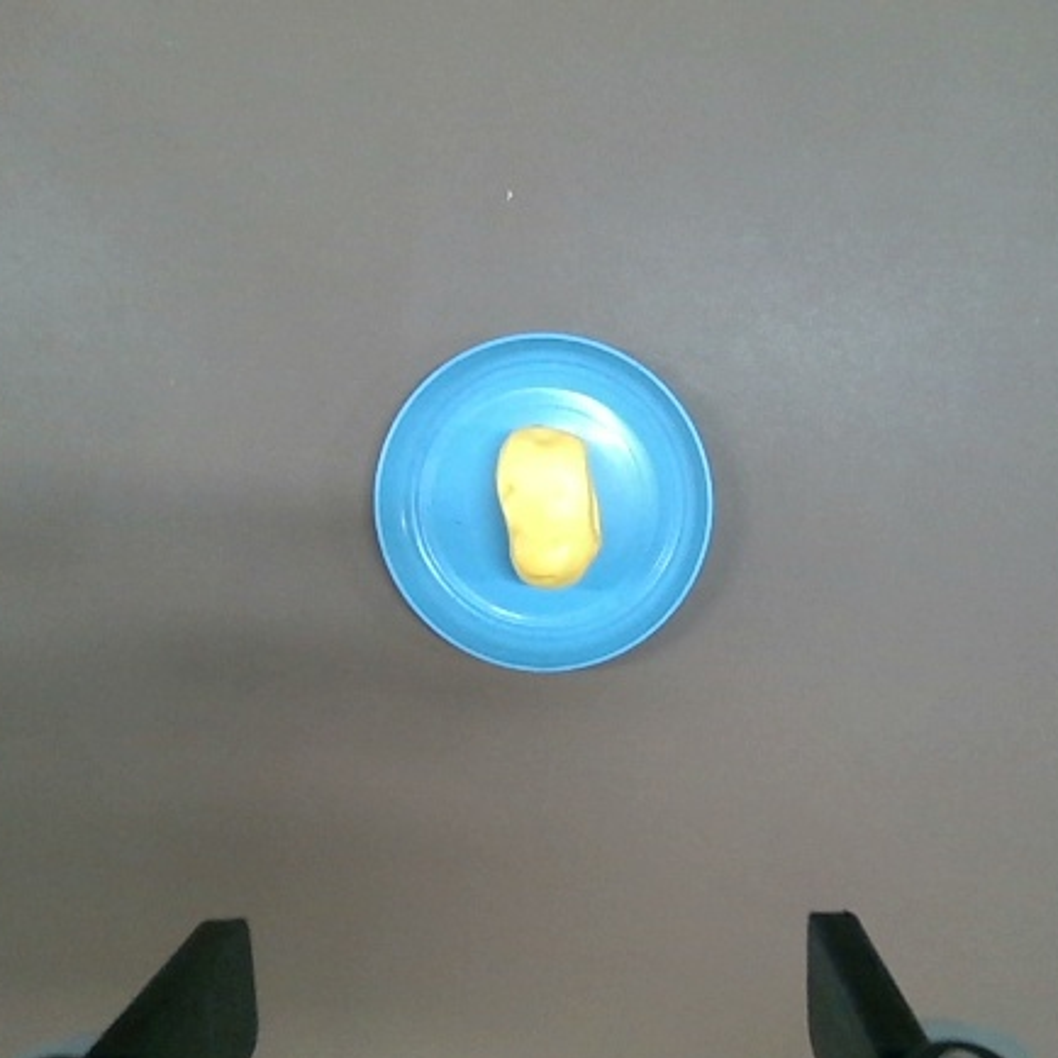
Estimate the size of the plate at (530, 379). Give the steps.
True size ≈ 19.6 cm
Edge pixels: (376, 503), (713, 503)
Size in pixels = 713 - 376 = 337 px
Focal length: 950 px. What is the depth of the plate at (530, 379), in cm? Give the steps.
Depth = focal length * true size / size in pixels = 950 * 19.6 / 337 = 55.3 cm
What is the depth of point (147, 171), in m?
0.540
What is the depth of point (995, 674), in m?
0.575
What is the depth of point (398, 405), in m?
0.559
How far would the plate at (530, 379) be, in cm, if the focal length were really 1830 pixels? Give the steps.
Depth = focal length * true size / size in pixels = 1830 * 19.6 / 337 = 106.4 cm
